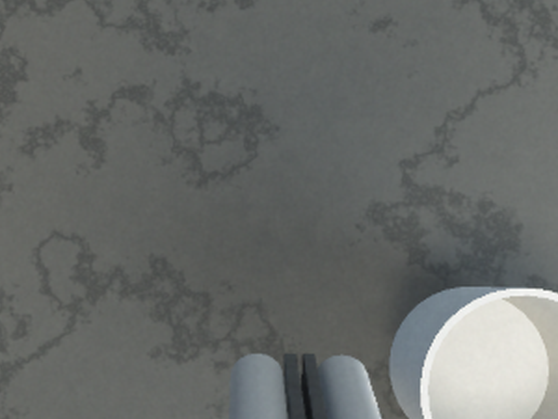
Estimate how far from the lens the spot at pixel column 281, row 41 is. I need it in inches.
~18.1 in
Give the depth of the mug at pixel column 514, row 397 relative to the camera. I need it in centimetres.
~43.8 cm
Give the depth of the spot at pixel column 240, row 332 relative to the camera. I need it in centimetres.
~44.7 cm
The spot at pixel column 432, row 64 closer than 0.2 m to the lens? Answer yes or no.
No
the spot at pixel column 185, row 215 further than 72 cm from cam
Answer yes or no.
No
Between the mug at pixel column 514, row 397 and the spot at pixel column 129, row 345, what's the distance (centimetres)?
~21.1 cm
